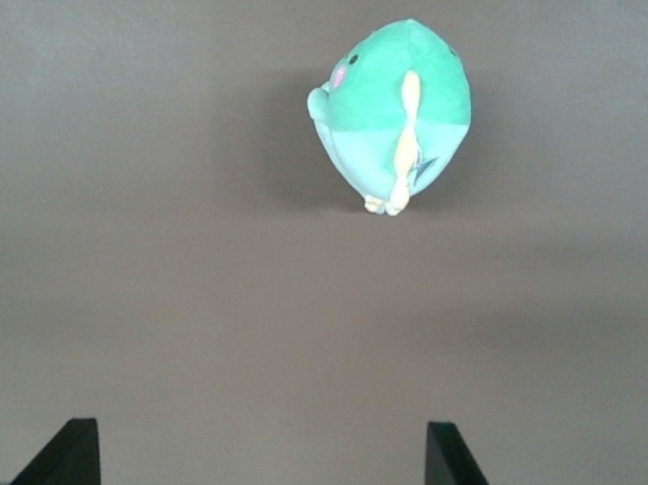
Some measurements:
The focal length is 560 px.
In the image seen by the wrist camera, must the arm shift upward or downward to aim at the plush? Direction: up.
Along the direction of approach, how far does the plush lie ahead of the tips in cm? Around 22.0 centimeters forward.
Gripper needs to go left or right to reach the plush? My answer: right.
